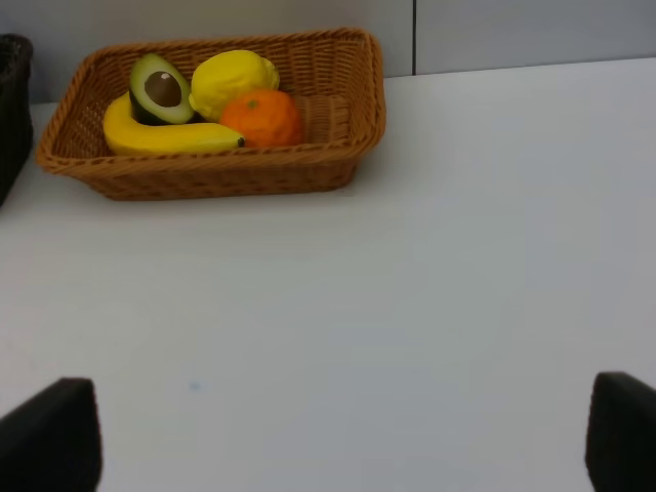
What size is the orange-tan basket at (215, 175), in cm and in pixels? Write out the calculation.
Actual size ~ 29.9 cm
Opposite edges: (44, 130), (386, 105)
Size in pixels = sqrt((386 - 44)**2 + (130 - 105)**2) = 343 px
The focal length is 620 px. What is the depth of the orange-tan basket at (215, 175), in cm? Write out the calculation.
Depth = focal length * actual size / size in pixels = 620 * 29.9 / 343 = 54.0 cm
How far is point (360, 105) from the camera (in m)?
0.581
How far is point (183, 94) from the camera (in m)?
0.589
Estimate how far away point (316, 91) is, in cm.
64.6
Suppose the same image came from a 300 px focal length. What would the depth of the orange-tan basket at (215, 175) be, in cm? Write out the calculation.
Depth = focal length * actual size / size in pixels = 300 * 29.9 / 343 = 26.2 cm
